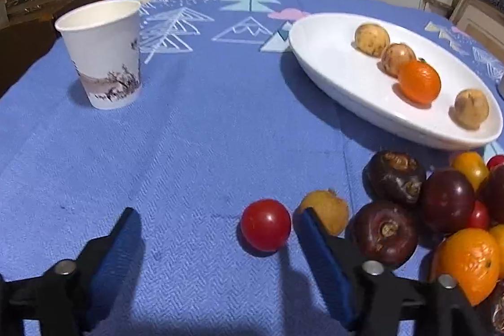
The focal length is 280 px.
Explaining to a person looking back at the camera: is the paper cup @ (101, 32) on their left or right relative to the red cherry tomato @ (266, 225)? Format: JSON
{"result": "right"}
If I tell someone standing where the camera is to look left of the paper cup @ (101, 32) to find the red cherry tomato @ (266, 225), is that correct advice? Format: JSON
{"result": "no"}
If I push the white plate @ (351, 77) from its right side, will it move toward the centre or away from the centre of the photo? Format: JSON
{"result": "toward the centre"}
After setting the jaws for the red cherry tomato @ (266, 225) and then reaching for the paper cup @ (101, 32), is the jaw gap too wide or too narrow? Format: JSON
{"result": "too narrow"}
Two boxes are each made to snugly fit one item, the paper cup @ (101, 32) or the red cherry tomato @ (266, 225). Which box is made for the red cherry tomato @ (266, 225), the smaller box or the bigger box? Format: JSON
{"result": "the smaller box"}
